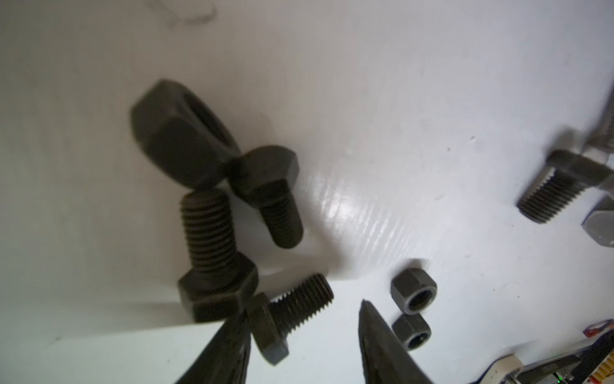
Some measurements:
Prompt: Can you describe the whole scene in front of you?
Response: I'm looking at a pale, shiny surface with dark metal fasteners scattered across it, some grouped on the left and others at the right edge. The tips of my dark gripper fingers show at the bottom. In the lower right corner there is some clutter that I can't clearly identify.

Prompt: Distance from camera: which is greater, the black hexagonal nut near (179, 132) or the short black hex-head bolt near (291, 316)?
Response: short black hex-head bolt

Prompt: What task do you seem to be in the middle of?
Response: I seem to be picking up or sorting loose metal fasteners, with a small one right by my gripper fingers.

Prompt: Tell me the distance between the camera and the white tabletop near (431, 116). Use cm. Just the number.
Response: 7.6

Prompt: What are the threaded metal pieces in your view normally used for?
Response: They are normally used to fasten parts together.

